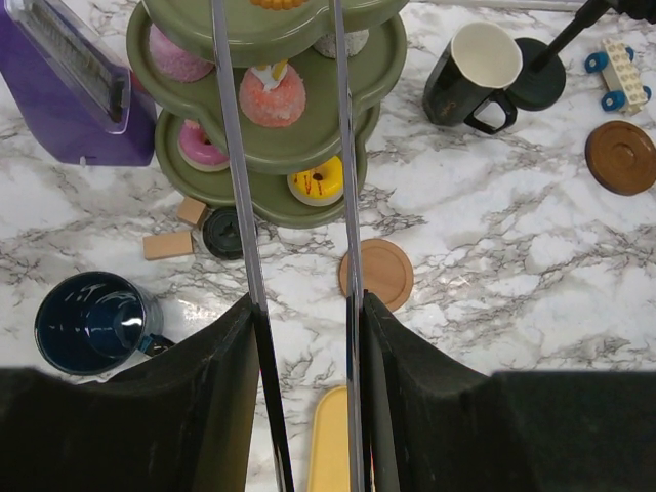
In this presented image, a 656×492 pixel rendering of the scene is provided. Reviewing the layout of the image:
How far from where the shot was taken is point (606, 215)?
1.796 feet

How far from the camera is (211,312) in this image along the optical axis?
44.3 centimetres

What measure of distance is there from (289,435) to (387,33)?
0.42 meters

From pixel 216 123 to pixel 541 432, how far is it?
35.1 cm

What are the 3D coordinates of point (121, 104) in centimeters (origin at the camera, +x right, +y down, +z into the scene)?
(-21.5, -15.1, 40.8)

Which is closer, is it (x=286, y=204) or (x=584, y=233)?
(x=286, y=204)

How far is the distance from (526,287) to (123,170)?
0.51m

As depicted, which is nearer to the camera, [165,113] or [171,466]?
[171,466]

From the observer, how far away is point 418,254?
493mm

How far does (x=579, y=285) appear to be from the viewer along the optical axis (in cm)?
51.9

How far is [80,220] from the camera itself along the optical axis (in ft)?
1.44

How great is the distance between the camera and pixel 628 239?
0.55 meters

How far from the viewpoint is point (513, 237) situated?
51.8 centimetres

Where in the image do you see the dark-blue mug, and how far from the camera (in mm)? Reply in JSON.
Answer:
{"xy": [92, 322], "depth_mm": 406}

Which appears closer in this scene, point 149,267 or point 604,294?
point 149,267

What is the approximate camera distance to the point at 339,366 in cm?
45.2

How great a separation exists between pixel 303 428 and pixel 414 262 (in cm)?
22.9

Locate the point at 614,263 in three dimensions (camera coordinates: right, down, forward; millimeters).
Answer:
(381, 17, 534)
